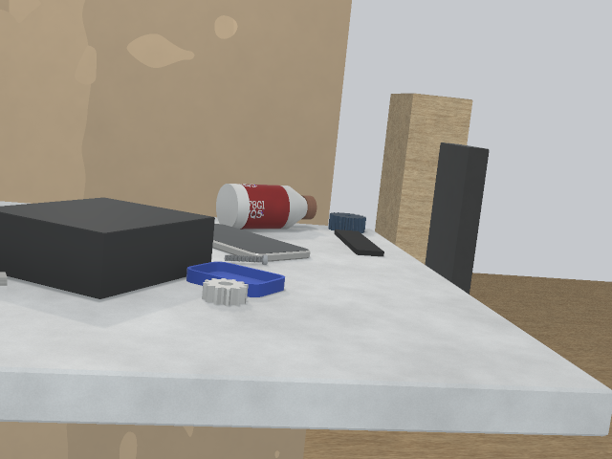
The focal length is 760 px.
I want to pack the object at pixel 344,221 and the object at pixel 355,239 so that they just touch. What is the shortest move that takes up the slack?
1.3 cm
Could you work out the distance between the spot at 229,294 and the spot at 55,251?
12.9 cm
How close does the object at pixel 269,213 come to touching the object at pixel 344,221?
2.7 cm
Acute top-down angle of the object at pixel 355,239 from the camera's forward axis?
9°
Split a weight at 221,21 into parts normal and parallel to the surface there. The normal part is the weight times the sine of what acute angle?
0°
